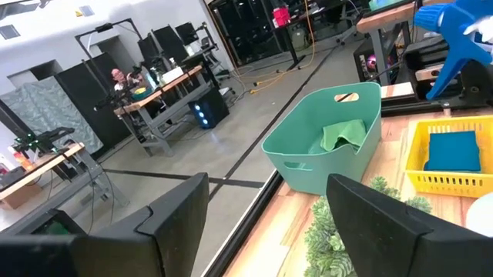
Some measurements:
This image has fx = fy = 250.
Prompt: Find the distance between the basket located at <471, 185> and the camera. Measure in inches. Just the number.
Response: 13.8

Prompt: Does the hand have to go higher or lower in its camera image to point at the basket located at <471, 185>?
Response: down

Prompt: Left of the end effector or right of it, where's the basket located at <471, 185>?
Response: right

